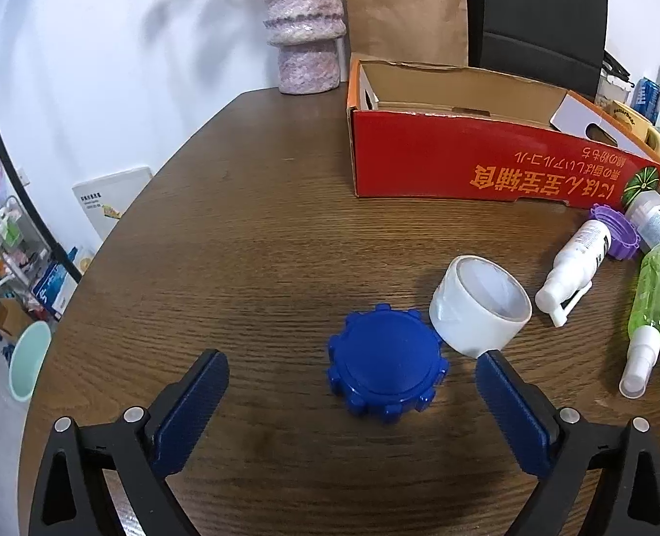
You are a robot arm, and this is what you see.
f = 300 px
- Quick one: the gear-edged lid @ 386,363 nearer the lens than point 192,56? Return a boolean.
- true
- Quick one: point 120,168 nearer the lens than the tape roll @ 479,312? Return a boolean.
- false
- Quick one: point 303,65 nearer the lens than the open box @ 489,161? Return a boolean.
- false
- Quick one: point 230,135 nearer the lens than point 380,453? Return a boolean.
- false
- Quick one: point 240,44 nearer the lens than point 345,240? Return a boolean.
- false
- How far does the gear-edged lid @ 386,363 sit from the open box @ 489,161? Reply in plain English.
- Roughly 158 mm in a straight line.
